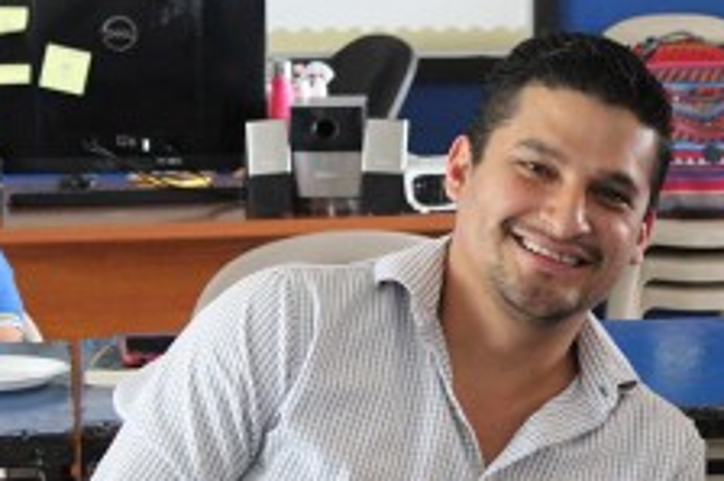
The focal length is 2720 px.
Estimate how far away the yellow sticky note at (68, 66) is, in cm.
501.2
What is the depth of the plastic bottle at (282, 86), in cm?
535.9
